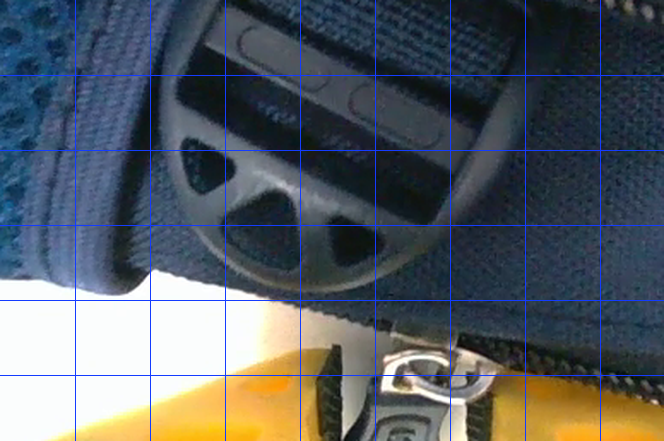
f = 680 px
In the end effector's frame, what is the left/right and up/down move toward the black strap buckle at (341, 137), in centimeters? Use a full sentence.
Aiming the tool tip at the black strap buckle at (341, 137) without moving forward requires 0.6 cm left and 4.7 cm up.
